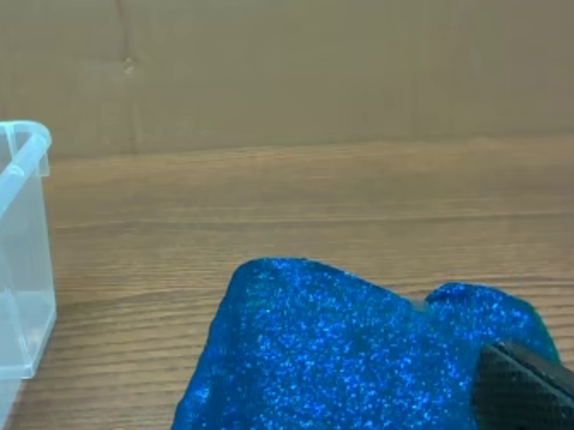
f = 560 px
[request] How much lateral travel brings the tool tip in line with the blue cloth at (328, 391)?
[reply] Right 0.054 meters.
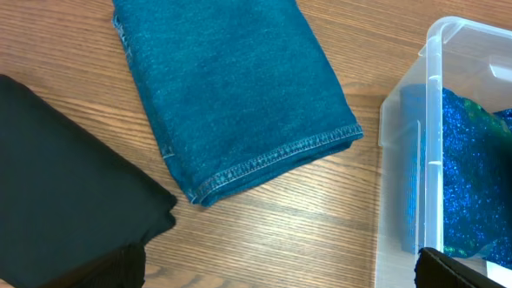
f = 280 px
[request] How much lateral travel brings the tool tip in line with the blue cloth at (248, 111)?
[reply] Left 0.031 meters.
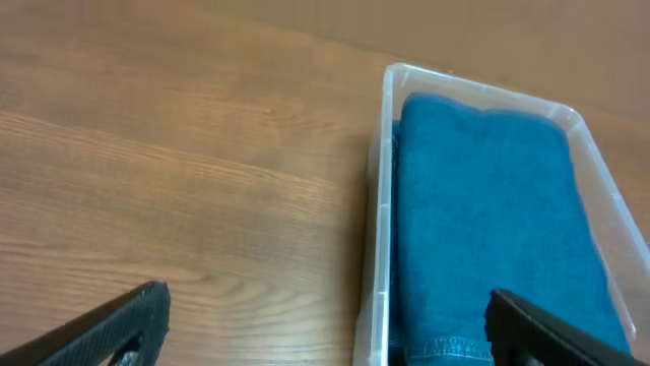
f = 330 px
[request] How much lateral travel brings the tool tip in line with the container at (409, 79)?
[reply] Right 0.112 meters.
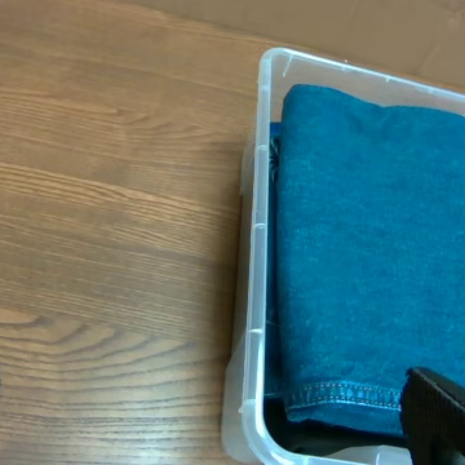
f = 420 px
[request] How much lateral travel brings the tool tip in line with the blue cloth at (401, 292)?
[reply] Right 0.144 meters.
